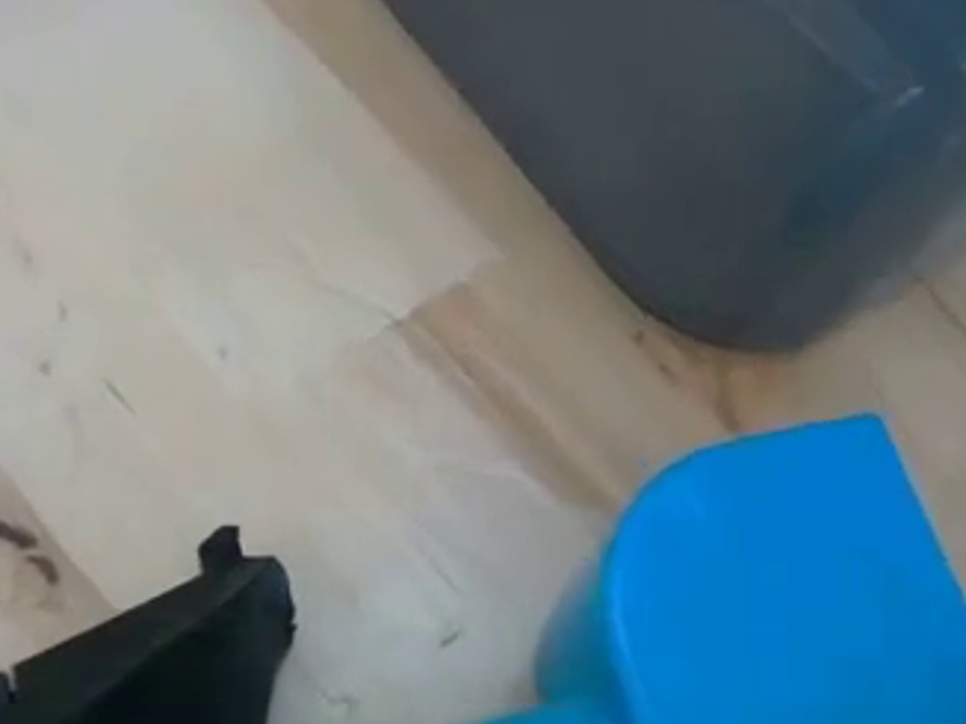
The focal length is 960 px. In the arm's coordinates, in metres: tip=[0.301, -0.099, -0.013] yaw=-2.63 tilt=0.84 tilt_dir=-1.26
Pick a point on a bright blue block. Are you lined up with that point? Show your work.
Bright blue block: at (790, 698)
Going straight down, the gripper lands at: (645, 599)
Error right in the image ≈ 0.003 m
Error up in the image ≈ -0.015 m
Image right, in the arm's axes = (cos(yaw), sin(yaw)) = (cos(-2.63), sin(-2.63)) = (-0.872, -0.490)
Image up, in the arm's axes = (-sin(yaw), cos(yaw)) = (0.490, -0.872)
Move = error right × image right + error up × image up = 0.003 × (-0.872, -0.490) + (-0.015) × (0.490, -0.872) = (-0.010, 0.012) m
New position = tip + move = (0.301, -0.099) + (-0.010, 0.012) = (0.291, -0.087) m
Length of the move = √((-0.010)² + 0.012²) = 0.016 m
Lined up (within 0.02 m)? 0.016 < 0.02, so yes
